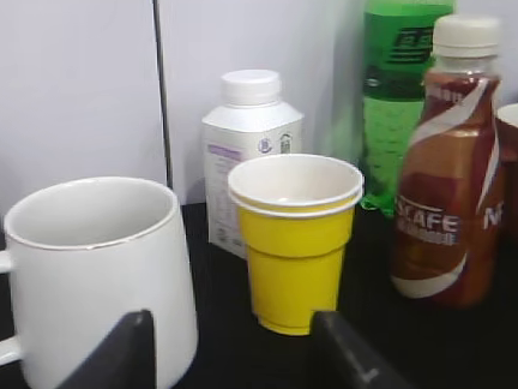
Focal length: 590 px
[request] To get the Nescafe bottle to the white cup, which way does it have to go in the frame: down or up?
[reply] Down
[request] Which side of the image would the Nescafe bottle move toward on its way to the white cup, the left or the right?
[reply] Left
